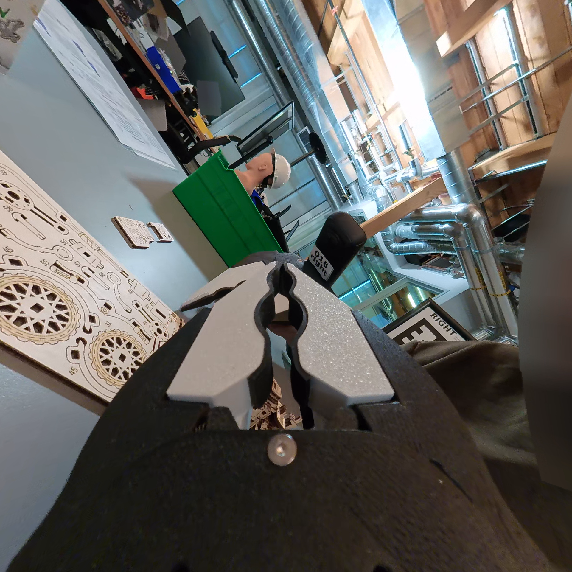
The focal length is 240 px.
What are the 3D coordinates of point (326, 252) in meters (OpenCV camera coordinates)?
(0.045, -0.037, 0.266)

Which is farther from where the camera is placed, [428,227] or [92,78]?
[428,227]

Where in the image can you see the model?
(272, 411)

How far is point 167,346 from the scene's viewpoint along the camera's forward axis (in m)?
0.078

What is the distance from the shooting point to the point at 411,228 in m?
3.220

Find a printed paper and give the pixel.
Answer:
[102,83]

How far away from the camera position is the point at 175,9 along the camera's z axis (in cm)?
174.8

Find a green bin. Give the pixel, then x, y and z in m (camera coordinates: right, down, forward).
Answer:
(229, 216), at (-0.097, -0.118, 0.409)

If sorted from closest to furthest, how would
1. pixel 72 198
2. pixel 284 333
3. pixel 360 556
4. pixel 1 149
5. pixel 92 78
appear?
pixel 360 556, pixel 1 149, pixel 72 198, pixel 284 333, pixel 92 78

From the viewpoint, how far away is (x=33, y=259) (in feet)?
0.362

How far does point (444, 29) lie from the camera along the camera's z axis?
8.095 feet

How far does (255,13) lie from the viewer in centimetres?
451.7

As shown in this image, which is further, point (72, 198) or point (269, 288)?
point (72, 198)

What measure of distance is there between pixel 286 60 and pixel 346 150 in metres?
2.090

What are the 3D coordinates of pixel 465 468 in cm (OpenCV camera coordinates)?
(3.8, 3.9, 5.1)

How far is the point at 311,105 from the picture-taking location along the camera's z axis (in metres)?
4.657

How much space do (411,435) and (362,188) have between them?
5243 millimetres

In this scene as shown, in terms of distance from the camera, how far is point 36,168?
147 mm

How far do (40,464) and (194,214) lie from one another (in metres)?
0.379

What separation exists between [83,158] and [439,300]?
3.580 metres
